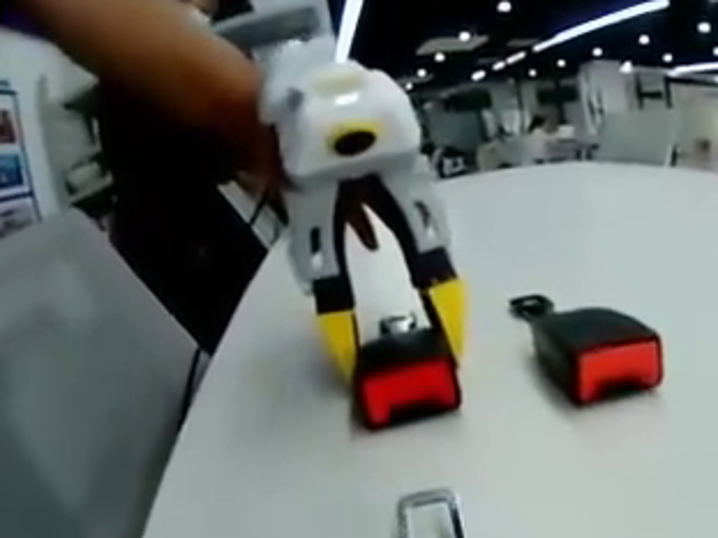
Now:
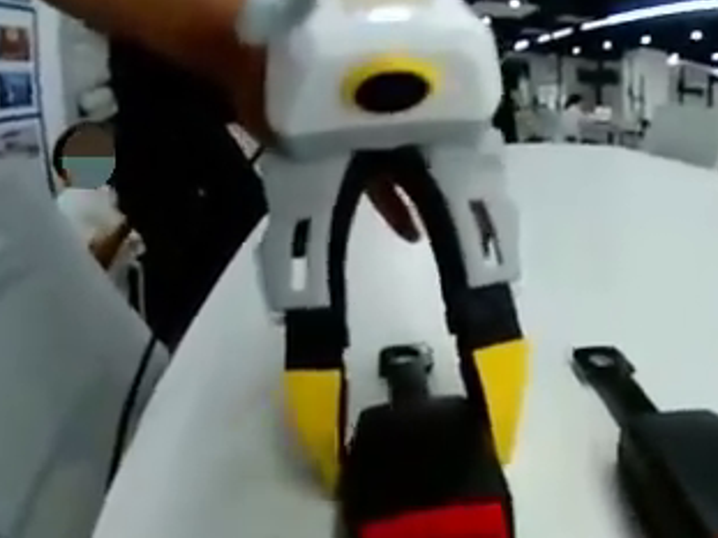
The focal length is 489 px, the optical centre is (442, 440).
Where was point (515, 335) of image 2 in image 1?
[453, 276]
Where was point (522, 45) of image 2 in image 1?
[479, 75]
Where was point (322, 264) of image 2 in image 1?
[331, 250]
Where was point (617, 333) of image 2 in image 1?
[547, 289]
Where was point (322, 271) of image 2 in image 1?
[331, 254]
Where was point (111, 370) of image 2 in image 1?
[169, 365]
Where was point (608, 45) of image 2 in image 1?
[562, 62]
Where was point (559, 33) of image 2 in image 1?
[513, 58]
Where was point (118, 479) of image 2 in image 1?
[188, 425]
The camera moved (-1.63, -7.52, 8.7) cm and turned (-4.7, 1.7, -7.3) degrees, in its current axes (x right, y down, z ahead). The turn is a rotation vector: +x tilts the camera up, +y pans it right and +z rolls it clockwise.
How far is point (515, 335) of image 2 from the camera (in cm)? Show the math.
Match in image 1: (453, 276)
Lens distortion: small
Corrected for the turn = (453, 276) rotated by (4.7, -1.7, 7.3) degrees = (463, 232)
Shift in y = 232 - 335 = -103 px
Pixels from centre = 232 - 440 = -208 px
Depth = (focal length * move down - pixels from centre * move ahead) / shift = (489 * (-7.52) - (-208) * 8.7) / (-103) = (-3677.28 - (-1809.6)) / (-103) = -1867.68 / (-103) = 18.1 cm
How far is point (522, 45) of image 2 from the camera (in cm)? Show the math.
Match in image 1: (479, 75)
Lens distortion: too large to triangulate
Depth by eye ~ 437.9 cm
